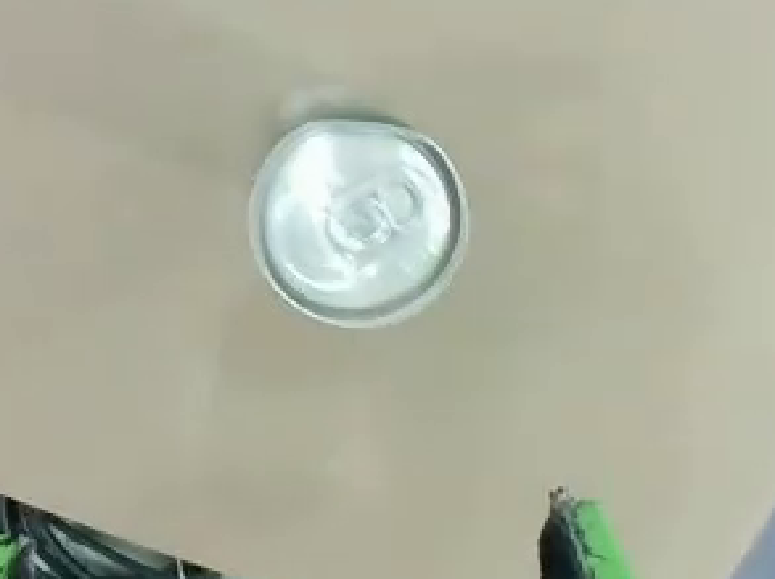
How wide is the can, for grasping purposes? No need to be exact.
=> 83 millimetres
